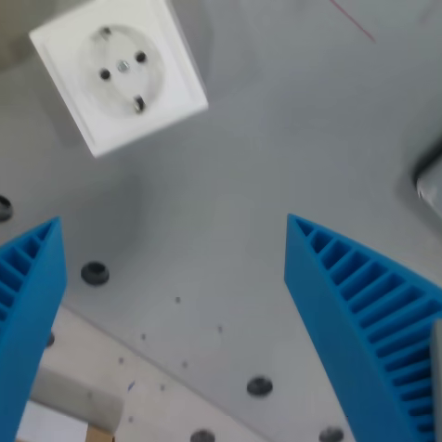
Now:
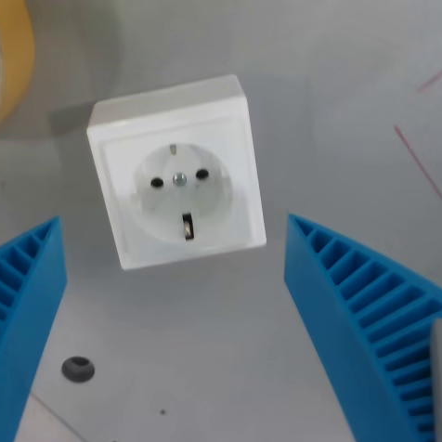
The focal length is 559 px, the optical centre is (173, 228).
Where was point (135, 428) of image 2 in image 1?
[156, 319]
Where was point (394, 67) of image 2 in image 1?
out of view
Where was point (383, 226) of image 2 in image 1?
[327, 79]
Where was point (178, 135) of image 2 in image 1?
[104, 20]
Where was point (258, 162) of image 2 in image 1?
[199, 45]
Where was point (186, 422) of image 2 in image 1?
[199, 304]
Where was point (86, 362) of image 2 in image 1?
[102, 269]
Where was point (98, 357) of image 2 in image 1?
[110, 259]
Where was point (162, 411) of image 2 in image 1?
[176, 298]
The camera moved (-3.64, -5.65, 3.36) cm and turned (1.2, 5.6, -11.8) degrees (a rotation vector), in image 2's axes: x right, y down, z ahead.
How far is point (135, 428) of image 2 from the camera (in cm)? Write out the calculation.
Same point in image 1: (156, 319)
Lens distortion: small
Without the rotation = (156, 319) rotated by (-1.2, -5.6, 11.8) degrees = (81, 321)
Parallax in y = 321 − 428 = -107 px
Pixels from centre = 321 − 228 = 93 px
Depth = (focal length × move down − pixels from centre × move ahead) / parallax = (559 × (-5.65) − 93 × 3.36) / (-107) = (-3158.35 − 312.48) / (-107) = -3470.83 / (-107) = 32.4 cm
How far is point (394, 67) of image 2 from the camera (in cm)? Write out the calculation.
Same point in image 1: out of view, so can't triangulate
Depth by eye ≈ 24.6 cm
